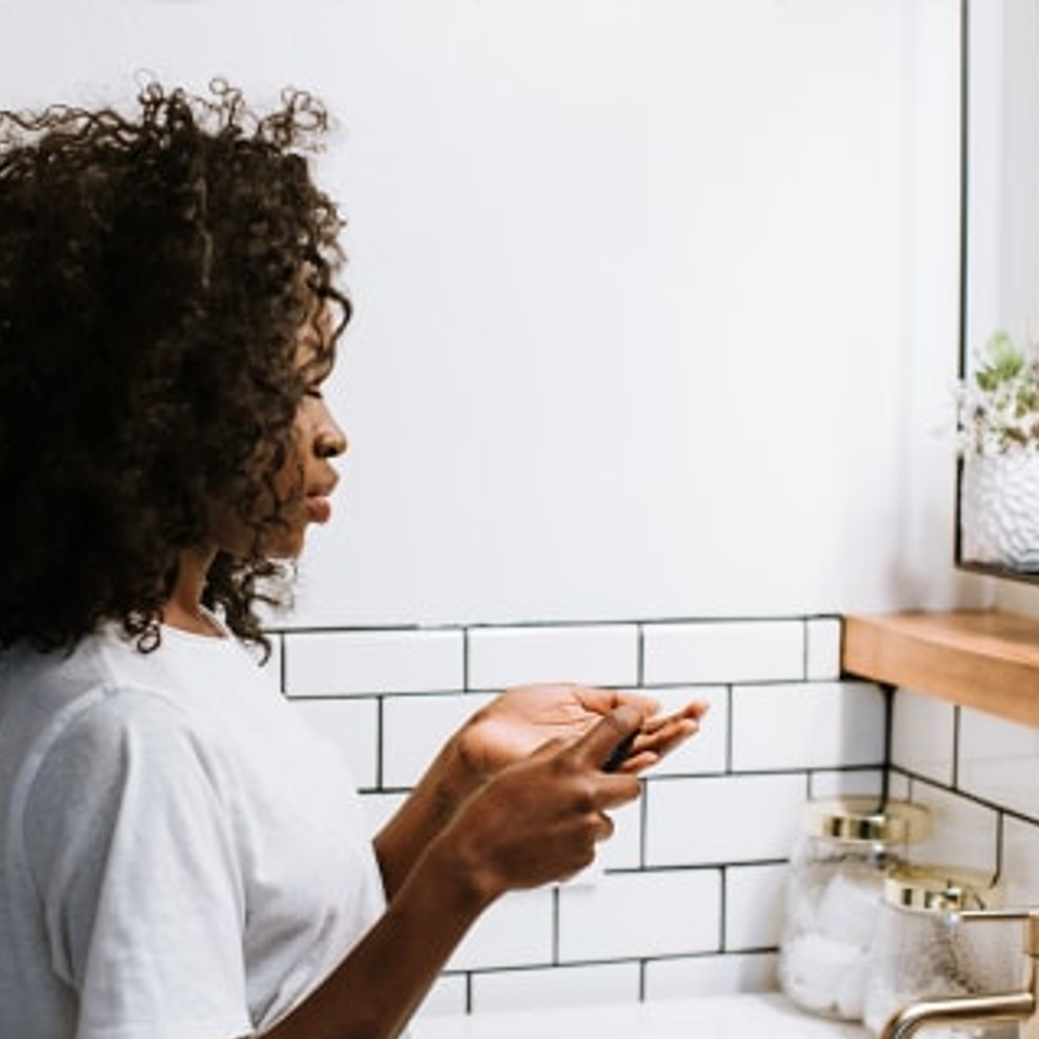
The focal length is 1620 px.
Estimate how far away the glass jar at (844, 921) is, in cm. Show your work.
Opposite edges: (875, 796), (801, 1009)
True span ≈ 19.6 cm
Apparent span = √((875 - 801)² + (1009 - 796)²) = 225 px
Distance = focal length × true span / apparent span = 1620 × 19.6 / 225 = 141.1 cm
